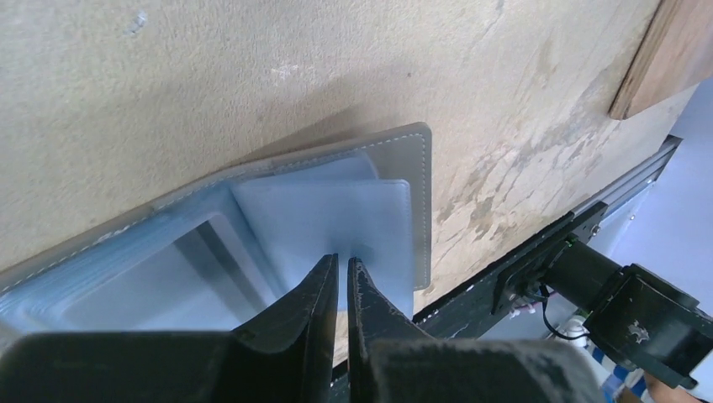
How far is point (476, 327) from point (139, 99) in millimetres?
403

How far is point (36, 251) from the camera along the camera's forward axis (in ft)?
0.348

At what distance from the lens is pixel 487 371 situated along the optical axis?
0.102ft

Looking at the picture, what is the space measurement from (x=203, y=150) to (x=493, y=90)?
0.155 metres

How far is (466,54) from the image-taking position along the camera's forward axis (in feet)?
0.558

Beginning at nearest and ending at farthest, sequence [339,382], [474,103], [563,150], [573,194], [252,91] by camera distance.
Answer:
[252,91] < [474,103] < [339,382] < [563,150] < [573,194]

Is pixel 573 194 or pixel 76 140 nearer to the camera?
pixel 76 140

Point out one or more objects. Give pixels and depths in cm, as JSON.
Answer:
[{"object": "open holder", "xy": [421, 168], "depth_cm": 14.5}]

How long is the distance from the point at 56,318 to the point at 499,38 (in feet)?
0.696

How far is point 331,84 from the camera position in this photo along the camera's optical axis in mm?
135

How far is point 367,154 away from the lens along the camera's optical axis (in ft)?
0.432

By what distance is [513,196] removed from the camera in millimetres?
293

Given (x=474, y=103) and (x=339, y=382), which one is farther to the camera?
(x=339, y=382)

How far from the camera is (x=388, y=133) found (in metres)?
0.135

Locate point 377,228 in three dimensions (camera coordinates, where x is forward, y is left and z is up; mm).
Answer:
(137, -6, -9)

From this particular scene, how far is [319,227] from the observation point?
0.135 meters

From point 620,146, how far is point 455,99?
32.0 cm

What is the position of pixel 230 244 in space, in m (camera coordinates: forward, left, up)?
(0.138, 0.050, -0.015)
